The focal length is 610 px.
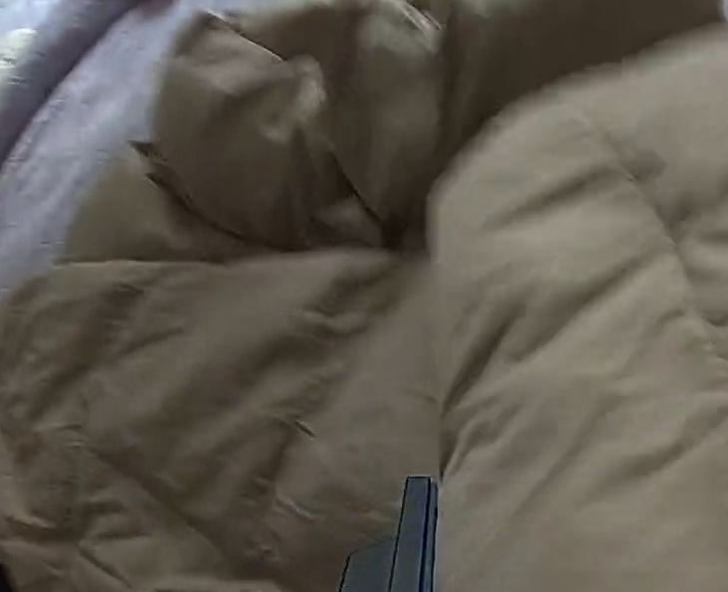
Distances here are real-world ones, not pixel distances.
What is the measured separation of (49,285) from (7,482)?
94mm

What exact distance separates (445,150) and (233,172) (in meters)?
0.080

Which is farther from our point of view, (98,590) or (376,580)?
(98,590)

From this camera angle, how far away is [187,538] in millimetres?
183

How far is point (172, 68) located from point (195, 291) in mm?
99

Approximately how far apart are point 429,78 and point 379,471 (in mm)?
106

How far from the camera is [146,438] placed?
20.4 centimetres

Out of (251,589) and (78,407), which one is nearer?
(251,589)

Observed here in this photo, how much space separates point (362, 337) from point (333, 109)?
70 mm

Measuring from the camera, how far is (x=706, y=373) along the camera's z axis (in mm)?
79

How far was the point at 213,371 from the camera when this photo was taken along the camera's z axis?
197mm

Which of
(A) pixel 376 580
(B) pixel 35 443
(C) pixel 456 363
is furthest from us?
(B) pixel 35 443

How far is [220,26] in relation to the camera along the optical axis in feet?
0.819

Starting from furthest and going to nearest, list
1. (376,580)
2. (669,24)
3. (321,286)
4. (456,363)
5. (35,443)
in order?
1. (35,443)
2. (321,286)
3. (669,24)
4. (456,363)
5. (376,580)

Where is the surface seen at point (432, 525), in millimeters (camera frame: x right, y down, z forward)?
(11, 38, 97)

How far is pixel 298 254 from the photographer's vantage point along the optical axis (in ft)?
0.658

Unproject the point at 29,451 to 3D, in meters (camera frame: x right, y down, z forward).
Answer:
(-0.151, 0.064, 0.239)

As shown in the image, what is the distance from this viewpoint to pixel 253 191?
20.6 cm

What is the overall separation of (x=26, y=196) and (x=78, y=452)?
16.65 inches

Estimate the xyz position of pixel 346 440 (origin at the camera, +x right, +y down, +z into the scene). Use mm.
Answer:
(-5, 40, 169)

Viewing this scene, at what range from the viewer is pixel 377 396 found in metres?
0.170

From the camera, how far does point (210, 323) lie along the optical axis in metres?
0.201

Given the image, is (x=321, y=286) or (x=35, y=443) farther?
(x=35, y=443)
